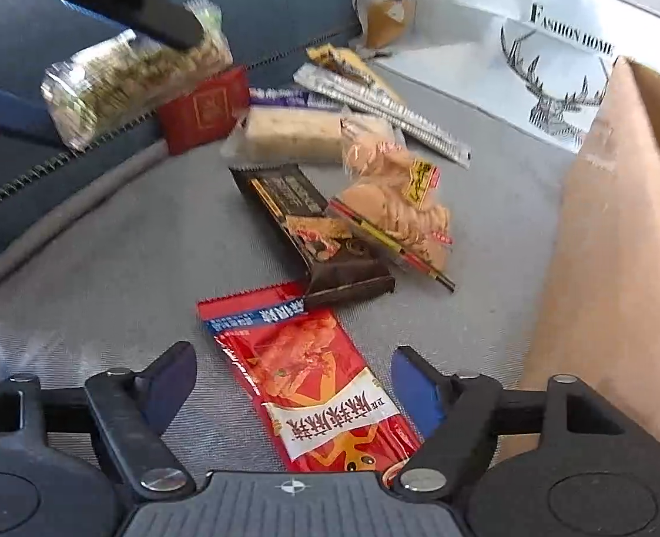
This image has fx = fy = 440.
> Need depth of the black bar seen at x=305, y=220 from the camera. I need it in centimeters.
About 24.6 cm.
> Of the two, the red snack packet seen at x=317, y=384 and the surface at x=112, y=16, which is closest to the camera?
The surface at x=112, y=16.
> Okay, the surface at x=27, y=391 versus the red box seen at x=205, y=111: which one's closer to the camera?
The surface at x=27, y=391.
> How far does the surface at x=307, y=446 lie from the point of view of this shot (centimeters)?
About 17.1 cm.
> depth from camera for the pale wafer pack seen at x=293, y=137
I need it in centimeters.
About 30.4 cm.
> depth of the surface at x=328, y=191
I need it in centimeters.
About 30.5 cm.
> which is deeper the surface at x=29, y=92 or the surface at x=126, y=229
The surface at x=126, y=229.
